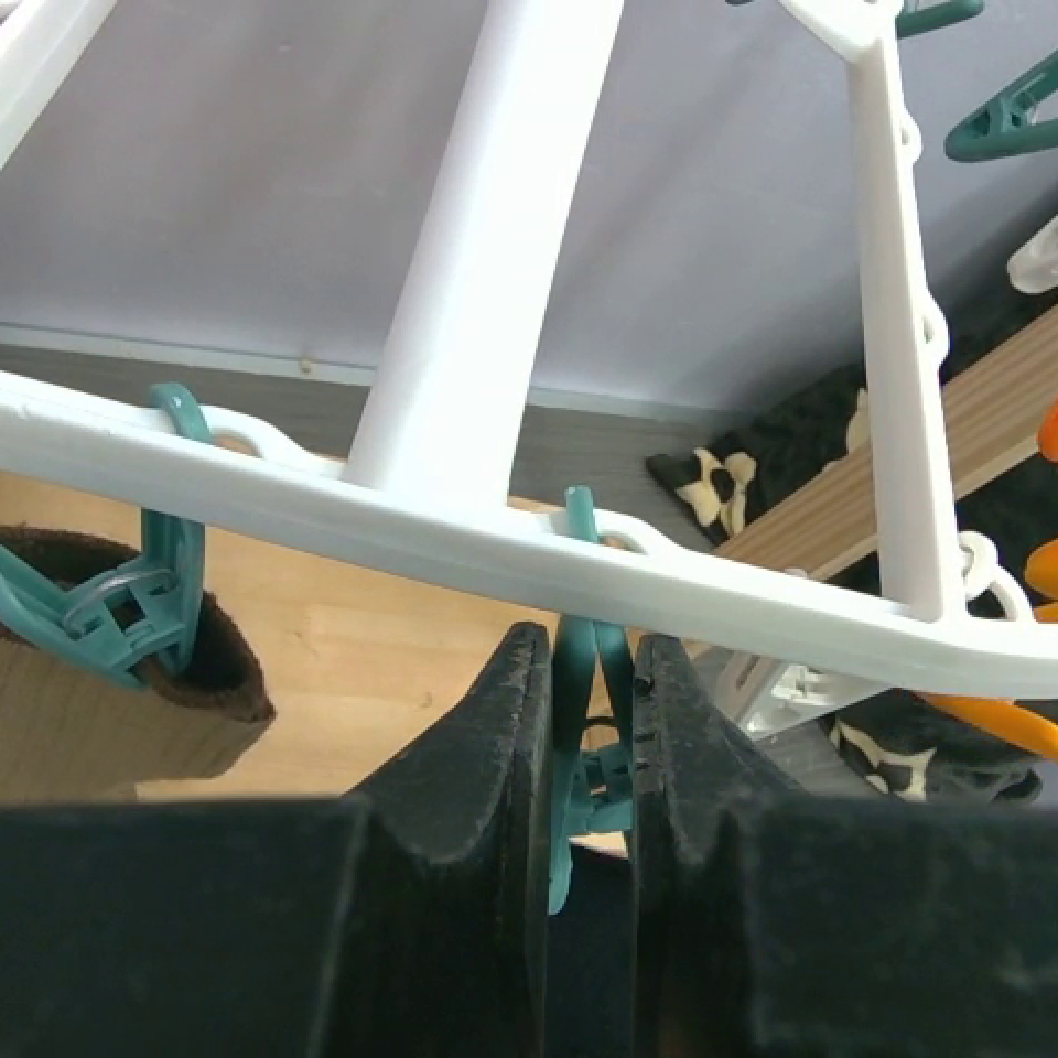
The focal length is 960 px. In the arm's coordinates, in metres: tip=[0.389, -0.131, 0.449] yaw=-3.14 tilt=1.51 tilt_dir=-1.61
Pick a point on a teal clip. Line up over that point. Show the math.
Teal clip: pixel (67, 622)
Spot straight below the gripper: (585, 649)
Offset right in the picture: about -0.071 m
Offset up in the picture: about 0.007 m
Picture right, in the arm's axes = (cos(yaw), sin(yaw)) = (cos(-3.14), sin(-3.14)) = (-1.000, -0.002)
Picture up, in the arm's axes = (-sin(yaw), cos(yaw)) = (0.002, -1.000)
Move = offset right * picture right + offset up * picture up = -0.071 * (-1.000, -0.002) + 0.007 * (0.002, -1.000) = (0.071, -0.007) m
New position = tip + move = (0.389, -0.131) + (0.071, -0.007) = (0.460, -0.138) m
Distance to move = sqrt(0.071^2 + (-0.007)^2) = 0.071 m
Already lined up (within 0.02 m)? 0.071 >= 0.02, so no
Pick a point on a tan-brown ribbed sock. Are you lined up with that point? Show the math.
Tan-brown ribbed sock: pixel (27, 732)
Spot straight below the gripper: (585, 649)
Offset right in the picture: about -0.072 m
Offset up in the picture: about 0.013 m, after correcting for the viewing angle (in raw pixels, the point is below the landing spot)
Picture right, in the arm's axes = (cos(yaw), sin(yaw)) = (cos(-3.14), sin(-3.14)) = (-1.000, -0.002)
Picture up, in the arm's axes = (-sin(yaw), cos(yaw)) = (0.002, -1.000)
Move = offset right * picture right + offset up * picture up = -0.072 * (-1.000, -0.002) + 0.013 * (0.002, -1.000) = (0.072, -0.013) m
New position = tip + move = (0.389, -0.131) + (0.072, -0.013) = (0.461, -0.144) m
Distance to move = sqrt(0.072^2 + (-0.013)^2) = 0.073 m
Lined up (within 0.02 m)? 0.073 >= 0.02, so no
